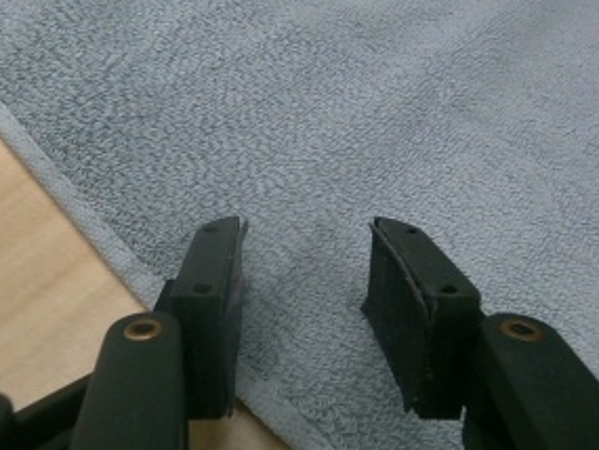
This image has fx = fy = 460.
(1) Would point 141,329 be more than 0.033 metres from the camera in this shot?
Solution: yes
(2) Distance from camera: which is greater, point 497,106 or point 249,444?
Solution: point 497,106
(3) Estimate the camera's range to point 64,47. I need it in metres. Leave out the unit.
Solution: 0.144
(4) What depth does the camera see point 139,135 at? I need it in metres. Leave out the unit.
Solution: 0.130
(5) How far apart are point 139,135 and point 497,106 in real space, point to point? I need it in metres. Leave out the unit.
Solution: 0.149
(6) Point 476,305 and point 26,266: which is further from the camera?
Solution: point 26,266
